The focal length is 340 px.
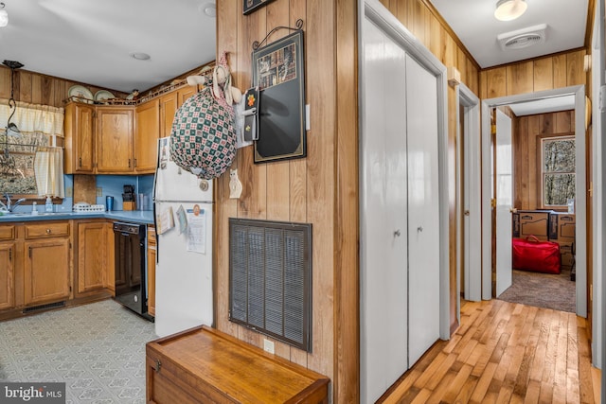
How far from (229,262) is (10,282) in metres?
2.77

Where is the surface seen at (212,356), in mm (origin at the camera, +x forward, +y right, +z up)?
(1657, -442, -755)

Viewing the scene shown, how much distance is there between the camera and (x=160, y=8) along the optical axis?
2553 millimetres

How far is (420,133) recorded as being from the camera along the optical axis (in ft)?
7.47

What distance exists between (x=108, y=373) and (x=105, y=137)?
9.54 feet

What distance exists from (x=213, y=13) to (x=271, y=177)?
1.72 meters

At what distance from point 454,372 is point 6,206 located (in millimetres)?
4561

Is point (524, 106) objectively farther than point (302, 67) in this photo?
Yes

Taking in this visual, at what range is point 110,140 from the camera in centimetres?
413

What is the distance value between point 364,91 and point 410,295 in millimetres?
1272

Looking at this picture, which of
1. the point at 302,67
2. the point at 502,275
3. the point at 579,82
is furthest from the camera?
the point at 502,275

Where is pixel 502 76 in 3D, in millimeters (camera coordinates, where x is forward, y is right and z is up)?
(3480, 2048, 1294)

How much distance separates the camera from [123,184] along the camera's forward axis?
457 cm

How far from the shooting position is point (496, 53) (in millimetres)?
3184

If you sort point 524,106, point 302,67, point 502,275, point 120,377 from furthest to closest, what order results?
1. point 524,106
2. point 502,275
3. point 120,377
4. point 302,67

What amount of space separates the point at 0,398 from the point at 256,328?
1.57m

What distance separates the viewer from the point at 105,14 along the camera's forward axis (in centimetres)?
264

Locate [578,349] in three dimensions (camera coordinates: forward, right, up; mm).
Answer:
(2418, 1963, -1054)

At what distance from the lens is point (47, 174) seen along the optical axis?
392 centimetres

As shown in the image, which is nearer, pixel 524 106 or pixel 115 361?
pixel 115 361

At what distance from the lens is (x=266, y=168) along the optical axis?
5.68 feet

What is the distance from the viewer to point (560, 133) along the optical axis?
5520 mm

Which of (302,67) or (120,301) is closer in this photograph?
(302,67)
